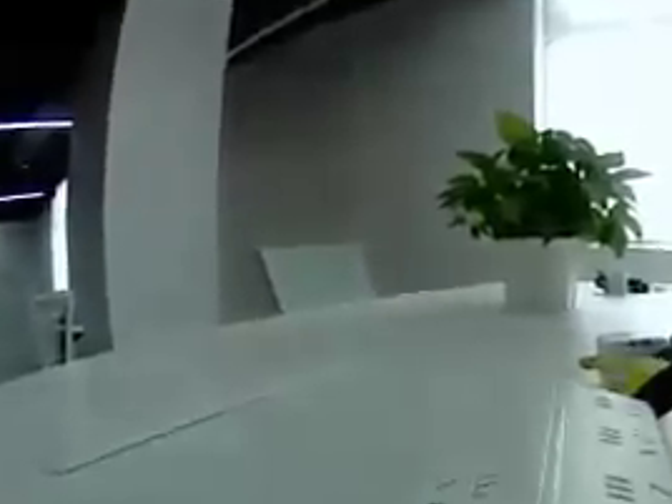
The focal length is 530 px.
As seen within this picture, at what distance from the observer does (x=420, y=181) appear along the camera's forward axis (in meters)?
2.71

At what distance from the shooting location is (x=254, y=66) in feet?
11.62

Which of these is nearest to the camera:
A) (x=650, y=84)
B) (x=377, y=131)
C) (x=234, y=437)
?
(x=234, y=437)

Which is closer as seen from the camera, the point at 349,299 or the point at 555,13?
the point at 349,299

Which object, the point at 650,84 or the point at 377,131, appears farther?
the point at 377,131

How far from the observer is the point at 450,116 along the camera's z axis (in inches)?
102.49

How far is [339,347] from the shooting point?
1.947ft

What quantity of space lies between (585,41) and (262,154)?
204.2 centimetres

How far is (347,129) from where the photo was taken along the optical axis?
3020 millimetres

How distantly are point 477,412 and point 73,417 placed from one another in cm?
34.8

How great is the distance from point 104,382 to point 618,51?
2.44 metres

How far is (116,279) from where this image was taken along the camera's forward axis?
268.7 centimetres

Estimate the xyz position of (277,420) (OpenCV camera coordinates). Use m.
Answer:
(-0.041, 0.105, 0.334)

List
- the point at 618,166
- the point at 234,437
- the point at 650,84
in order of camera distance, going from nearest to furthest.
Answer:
the point at 234,437
the point at 618,166
the point at 650,84

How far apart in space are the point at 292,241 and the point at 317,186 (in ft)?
1.23

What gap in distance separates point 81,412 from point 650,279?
2.27 meters

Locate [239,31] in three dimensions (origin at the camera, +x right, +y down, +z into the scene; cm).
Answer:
(-75.1, -150.1, 338.3)

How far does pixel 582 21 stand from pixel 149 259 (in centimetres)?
247.6

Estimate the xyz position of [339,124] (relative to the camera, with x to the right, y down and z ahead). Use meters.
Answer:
(-0.016, -0.740, 3.056)

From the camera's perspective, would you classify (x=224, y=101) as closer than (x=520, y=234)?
No

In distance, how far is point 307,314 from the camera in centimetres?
100.1

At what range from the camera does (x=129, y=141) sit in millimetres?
2681

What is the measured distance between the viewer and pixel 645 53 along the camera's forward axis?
2.06m
